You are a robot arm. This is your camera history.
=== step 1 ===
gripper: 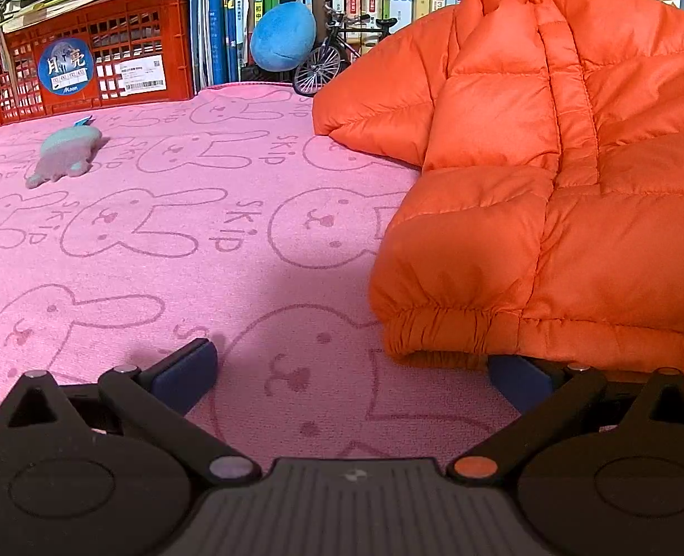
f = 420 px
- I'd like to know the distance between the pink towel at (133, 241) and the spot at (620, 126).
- 9.7 in
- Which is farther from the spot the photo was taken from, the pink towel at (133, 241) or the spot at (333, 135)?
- the spot at (333, 135)
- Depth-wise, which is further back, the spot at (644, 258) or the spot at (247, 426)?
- the spot at (247, 426)
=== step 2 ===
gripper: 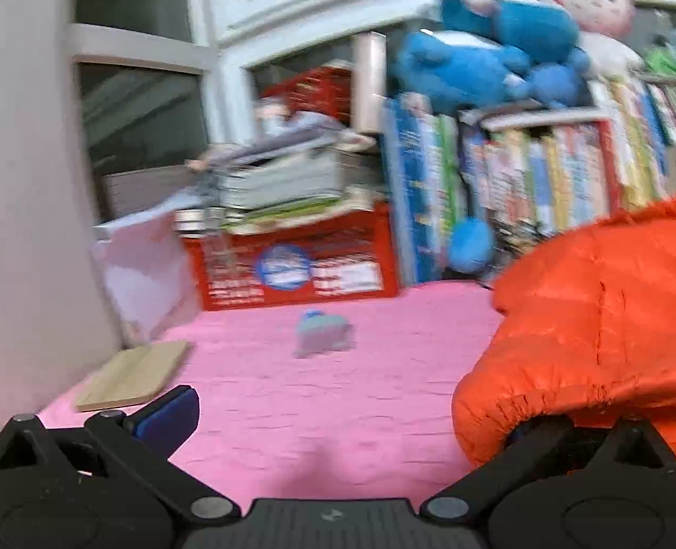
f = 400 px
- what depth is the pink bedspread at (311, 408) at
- 12.7 in
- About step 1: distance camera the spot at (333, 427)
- 5.2 in
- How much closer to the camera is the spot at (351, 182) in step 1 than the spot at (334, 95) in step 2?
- 12.2 in
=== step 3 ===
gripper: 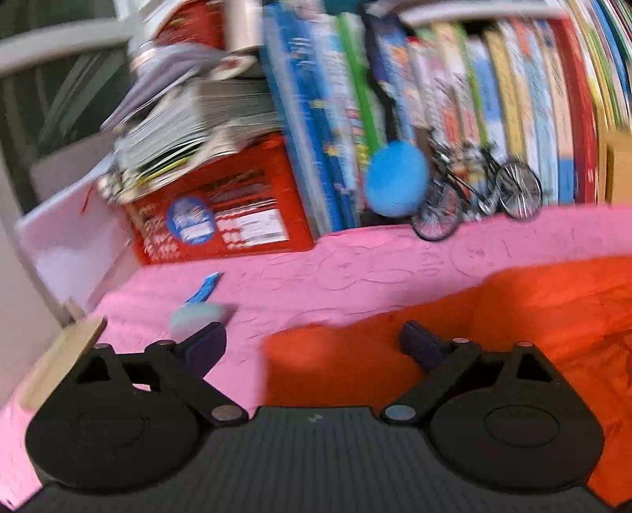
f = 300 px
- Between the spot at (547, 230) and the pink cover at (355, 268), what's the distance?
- 7.9 in
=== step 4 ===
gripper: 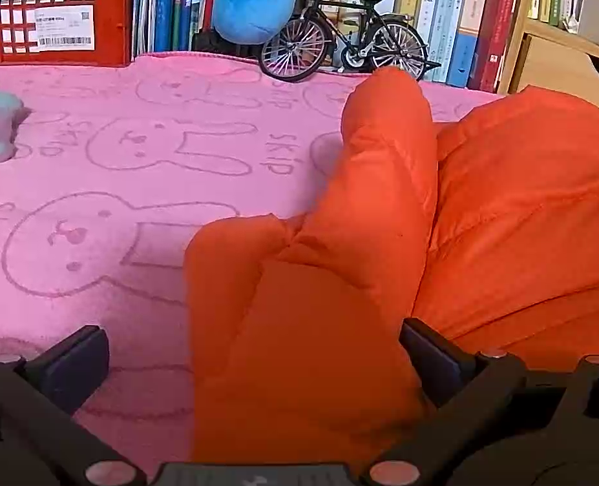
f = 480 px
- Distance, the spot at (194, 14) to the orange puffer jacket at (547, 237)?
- 13.9 in
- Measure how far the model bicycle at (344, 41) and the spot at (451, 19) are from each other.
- 4.7 in
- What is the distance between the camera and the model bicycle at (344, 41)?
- 16.1 in
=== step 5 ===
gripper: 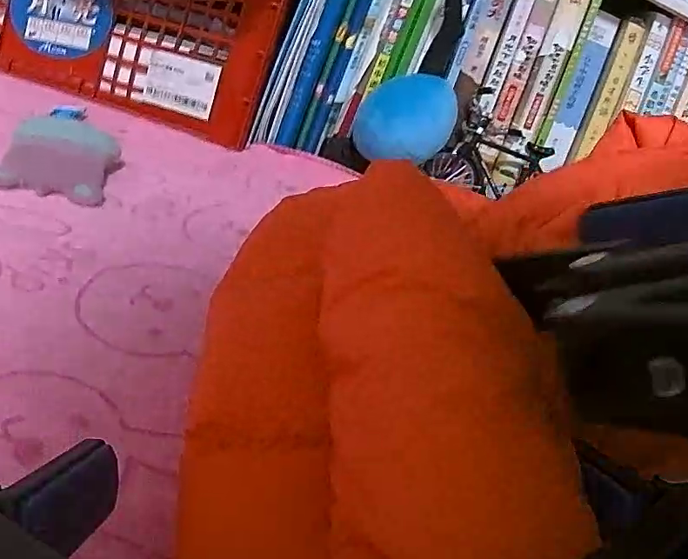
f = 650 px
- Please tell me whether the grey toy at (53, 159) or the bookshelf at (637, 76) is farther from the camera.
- the bookshelf
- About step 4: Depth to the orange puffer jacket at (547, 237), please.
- 5.4 in
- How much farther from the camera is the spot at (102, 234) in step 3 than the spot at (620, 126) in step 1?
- 11.3 in
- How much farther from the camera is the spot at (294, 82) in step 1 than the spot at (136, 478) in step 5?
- 9.1 in
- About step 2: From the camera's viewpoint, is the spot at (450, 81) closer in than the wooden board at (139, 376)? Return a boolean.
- false
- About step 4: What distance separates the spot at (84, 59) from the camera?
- 14.7 in
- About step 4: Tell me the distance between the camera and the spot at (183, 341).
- 6.4 in
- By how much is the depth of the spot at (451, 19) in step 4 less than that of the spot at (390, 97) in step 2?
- 4.4 in
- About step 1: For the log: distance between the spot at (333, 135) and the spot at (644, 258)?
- 9.3 in
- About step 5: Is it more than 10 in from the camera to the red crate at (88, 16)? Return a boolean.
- true
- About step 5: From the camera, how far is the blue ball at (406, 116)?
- 17.2 in
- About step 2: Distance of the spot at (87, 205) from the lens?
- 19.3 in
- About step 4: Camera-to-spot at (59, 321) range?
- 6.2 in
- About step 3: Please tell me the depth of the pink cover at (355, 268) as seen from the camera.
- 10.9 in
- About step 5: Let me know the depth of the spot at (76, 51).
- 18.3 in
